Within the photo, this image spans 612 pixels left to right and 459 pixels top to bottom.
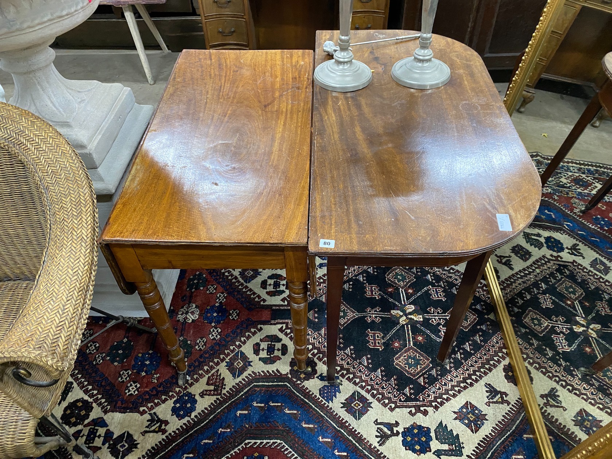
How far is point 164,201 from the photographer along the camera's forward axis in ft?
3.09

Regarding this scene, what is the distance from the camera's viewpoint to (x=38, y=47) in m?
1.15

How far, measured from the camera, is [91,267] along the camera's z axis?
0.85 meters

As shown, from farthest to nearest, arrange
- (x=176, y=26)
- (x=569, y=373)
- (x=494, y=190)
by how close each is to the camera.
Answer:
(x=176, y=26) → (x=569, y=373) → (x=494, y=190)

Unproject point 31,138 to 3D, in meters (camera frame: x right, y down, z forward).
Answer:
(-0.61, -0.20, 0.89)

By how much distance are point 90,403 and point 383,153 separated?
4.02ft

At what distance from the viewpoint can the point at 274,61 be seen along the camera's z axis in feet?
4.41

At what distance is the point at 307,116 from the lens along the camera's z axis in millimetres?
1148

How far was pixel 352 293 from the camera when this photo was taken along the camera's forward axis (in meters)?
1.59

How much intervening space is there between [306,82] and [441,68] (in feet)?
1.33

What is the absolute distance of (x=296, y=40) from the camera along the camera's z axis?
2.87 m

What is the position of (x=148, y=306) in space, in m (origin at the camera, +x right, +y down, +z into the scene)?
(-0.42, 0.21, 1.08)

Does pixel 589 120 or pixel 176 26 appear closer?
pixel 589 120

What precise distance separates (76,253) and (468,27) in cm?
247

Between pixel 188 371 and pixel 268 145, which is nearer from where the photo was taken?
pixel 268 145

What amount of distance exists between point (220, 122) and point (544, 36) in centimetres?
121

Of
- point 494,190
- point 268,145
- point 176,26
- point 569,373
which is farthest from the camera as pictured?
point 176,26

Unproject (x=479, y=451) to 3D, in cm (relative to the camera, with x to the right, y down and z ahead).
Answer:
(52, 66, 120)

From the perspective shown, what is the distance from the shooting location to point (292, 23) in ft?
9.10

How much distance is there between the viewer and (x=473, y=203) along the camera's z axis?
88 cm

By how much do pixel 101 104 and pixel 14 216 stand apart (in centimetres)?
53

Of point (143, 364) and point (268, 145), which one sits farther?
point (143, 364)

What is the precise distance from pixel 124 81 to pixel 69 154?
2223mm
